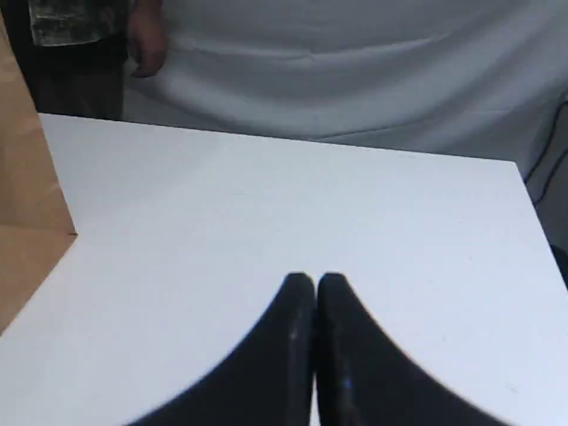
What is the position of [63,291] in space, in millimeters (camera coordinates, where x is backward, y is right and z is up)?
(-539, -212, -75)

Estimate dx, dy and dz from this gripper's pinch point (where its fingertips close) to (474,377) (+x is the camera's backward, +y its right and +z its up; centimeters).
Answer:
(-34.6, 15.8, -12.0)

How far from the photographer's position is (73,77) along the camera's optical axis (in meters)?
1.11

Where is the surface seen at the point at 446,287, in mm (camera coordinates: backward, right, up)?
(-554, 169, -77)

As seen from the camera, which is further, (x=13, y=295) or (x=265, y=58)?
(x=265, y=58)

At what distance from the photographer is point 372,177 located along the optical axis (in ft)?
2.35

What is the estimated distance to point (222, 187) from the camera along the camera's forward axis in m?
0.69

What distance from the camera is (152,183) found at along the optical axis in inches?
27.12

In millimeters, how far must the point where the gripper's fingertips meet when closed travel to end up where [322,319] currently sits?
27

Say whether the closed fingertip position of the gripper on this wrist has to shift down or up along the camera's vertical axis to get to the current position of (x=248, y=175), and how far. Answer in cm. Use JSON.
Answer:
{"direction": "up", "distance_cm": 7.2}

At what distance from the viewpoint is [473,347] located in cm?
49.4

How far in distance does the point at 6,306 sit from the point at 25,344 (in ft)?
0.13

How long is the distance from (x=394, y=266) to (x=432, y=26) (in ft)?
2.71

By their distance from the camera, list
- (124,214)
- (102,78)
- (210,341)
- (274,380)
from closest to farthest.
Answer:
(274,380)
(210,341)
(124,214)
(102,78)

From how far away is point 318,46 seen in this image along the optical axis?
1228 mm

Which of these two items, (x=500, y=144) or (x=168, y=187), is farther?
(x=500, y=144)

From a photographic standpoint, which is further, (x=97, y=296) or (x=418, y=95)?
(x=418, y=95)

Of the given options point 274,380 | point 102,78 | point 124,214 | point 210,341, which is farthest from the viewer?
point 102,78

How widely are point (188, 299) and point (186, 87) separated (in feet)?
2.85

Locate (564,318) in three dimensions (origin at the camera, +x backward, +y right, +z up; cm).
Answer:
(-52.2, 27.5, -10.4)

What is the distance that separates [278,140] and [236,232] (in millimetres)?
221

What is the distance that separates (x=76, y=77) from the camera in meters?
1.11

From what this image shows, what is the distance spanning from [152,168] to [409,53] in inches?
30.71

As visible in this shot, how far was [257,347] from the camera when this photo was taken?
3.32 inches

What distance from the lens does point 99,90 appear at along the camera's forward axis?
1169 millimetres

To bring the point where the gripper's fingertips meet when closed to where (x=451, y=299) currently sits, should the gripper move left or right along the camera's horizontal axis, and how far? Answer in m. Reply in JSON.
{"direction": "right", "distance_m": 0.162}

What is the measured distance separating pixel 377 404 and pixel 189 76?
128.8 cm
